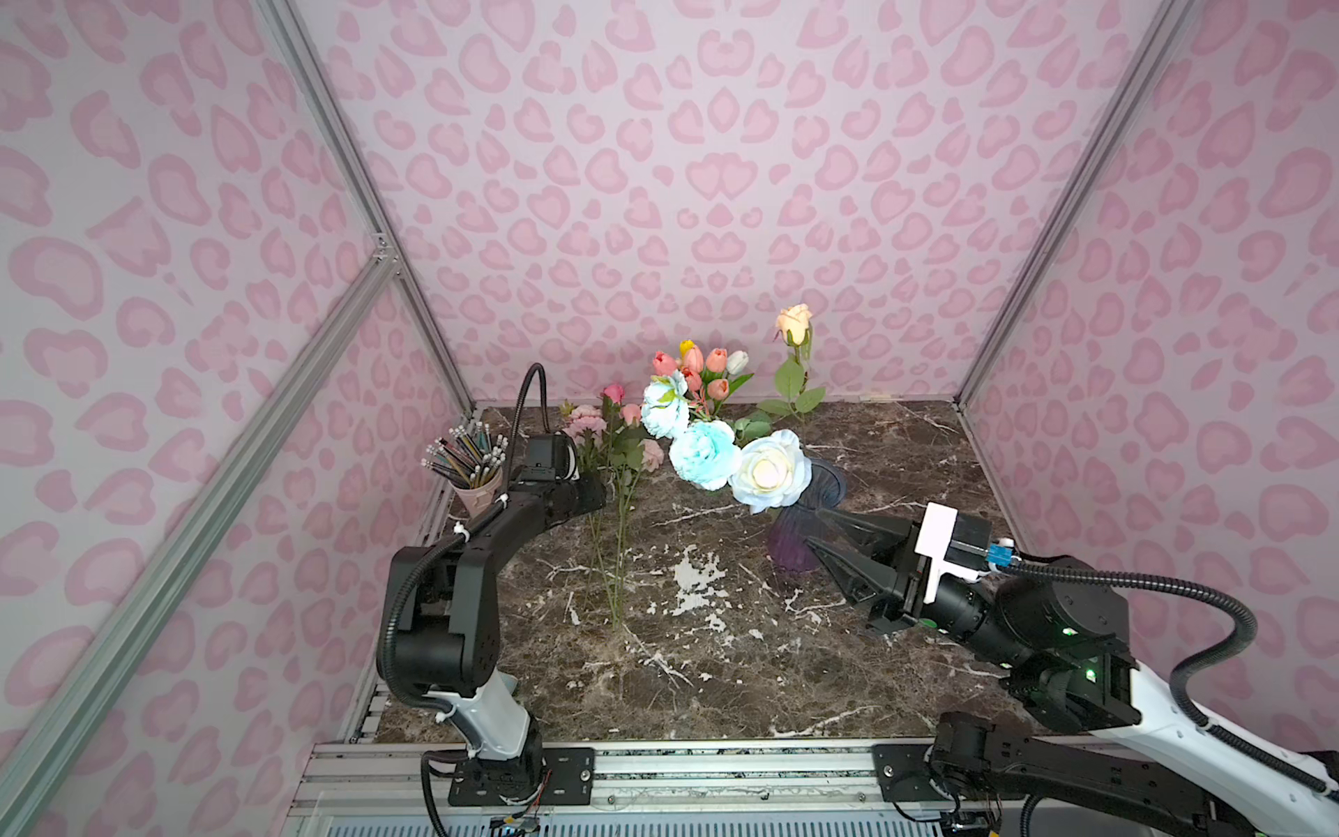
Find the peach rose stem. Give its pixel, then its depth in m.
(793, 323), 0.739 m
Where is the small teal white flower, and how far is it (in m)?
(665, 406), 0.523 m
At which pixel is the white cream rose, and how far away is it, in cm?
(770, 473), 55.3 cm
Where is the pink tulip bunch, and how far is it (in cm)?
(712, 379), 83.4 cm
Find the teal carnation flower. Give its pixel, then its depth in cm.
(706, 451), 55.4 cm
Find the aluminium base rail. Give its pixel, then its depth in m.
(581, 788), 0.743 m
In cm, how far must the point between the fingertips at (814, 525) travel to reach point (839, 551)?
3.4
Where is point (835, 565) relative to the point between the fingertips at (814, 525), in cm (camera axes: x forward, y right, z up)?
-0.2, 1.9, -3.6
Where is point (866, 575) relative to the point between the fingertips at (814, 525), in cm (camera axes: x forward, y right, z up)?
-3.6, 3.5, -3.6
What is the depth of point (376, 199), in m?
0.883
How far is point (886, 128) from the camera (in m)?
0.835
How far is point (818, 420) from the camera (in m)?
1.201
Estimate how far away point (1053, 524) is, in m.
0.999
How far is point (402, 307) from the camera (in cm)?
102.1
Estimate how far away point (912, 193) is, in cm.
91.4
